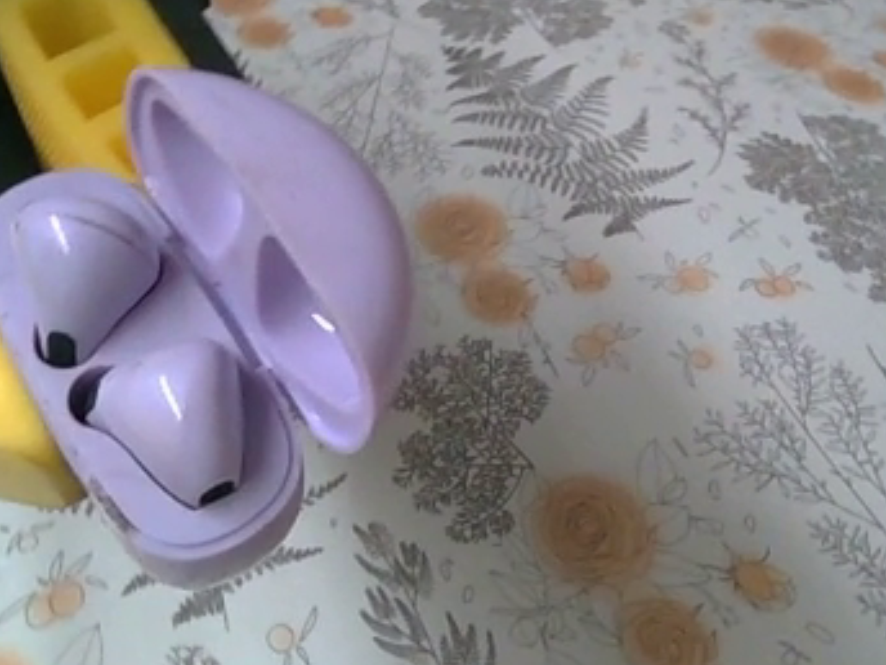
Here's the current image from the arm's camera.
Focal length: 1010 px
(1) gripper aperture needed for the lilac charging case seen at (279, 238)?
1) 1.9 centimeters 2) 4.2 centimeters
Solution: 2)
(2) Do you know how wide the lilac plastic earbud seen at (88, 264) is?
Solution: 1.3 centimeters.
